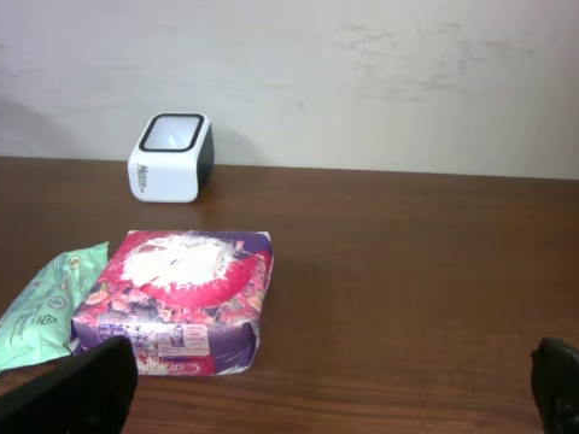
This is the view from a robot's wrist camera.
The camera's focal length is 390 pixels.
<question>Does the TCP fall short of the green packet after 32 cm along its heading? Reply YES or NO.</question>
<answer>NO</answer>
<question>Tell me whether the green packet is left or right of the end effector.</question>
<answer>left</answer>
